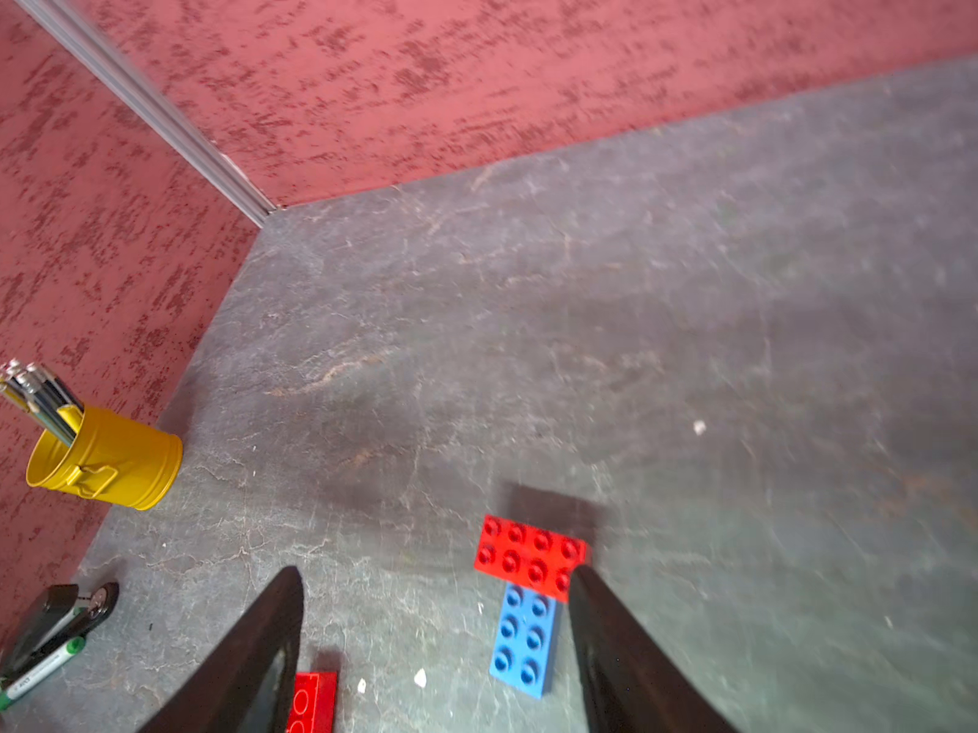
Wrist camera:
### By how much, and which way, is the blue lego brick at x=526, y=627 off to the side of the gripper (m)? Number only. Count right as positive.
+0.053

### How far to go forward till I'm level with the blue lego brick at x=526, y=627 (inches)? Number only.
3.5

